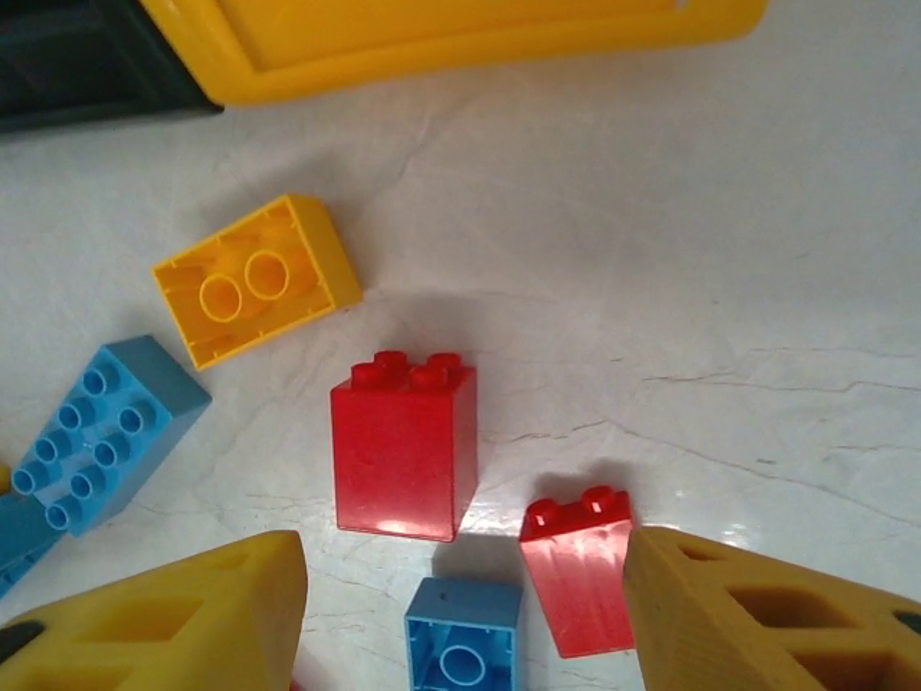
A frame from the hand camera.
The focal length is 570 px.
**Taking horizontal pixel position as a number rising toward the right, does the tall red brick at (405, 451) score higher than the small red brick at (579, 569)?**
no

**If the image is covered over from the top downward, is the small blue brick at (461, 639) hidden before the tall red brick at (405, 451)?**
no

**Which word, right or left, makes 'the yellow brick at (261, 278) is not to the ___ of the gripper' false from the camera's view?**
left

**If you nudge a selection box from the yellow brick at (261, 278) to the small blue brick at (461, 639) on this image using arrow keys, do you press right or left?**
right

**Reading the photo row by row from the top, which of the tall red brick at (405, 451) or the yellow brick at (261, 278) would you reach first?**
the yellow brick

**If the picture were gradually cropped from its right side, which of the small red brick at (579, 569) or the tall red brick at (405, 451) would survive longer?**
the tall red brick

